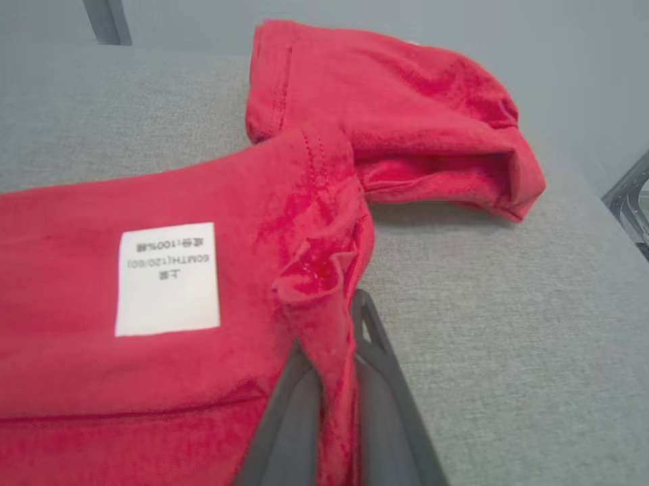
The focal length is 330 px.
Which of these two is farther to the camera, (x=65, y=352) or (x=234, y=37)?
(x=234, y=37)

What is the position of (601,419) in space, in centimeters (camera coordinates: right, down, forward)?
(11.0, 7.0, 12.1)

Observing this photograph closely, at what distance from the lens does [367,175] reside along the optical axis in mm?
152

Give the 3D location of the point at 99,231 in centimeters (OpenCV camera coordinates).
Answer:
(-8.0, -0.4, 12.1)

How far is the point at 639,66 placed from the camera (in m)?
0.515

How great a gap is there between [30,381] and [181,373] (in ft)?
0.132

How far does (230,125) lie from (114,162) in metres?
0.066

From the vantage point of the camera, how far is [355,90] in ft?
0.567

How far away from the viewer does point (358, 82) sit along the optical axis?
176 millimetres

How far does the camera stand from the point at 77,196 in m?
0.128

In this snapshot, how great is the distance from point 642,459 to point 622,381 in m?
0.032

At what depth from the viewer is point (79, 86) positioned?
0.212 m

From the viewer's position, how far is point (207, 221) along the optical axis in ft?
0.410

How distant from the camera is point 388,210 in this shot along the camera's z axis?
174 mm

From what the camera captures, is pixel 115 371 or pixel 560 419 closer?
pixel 115 371

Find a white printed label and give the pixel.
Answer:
[167,277]

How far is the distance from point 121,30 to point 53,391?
596 millimetres

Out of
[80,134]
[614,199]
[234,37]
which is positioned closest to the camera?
[80,134]

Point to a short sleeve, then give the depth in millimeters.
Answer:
(410,101), 175 millimeters
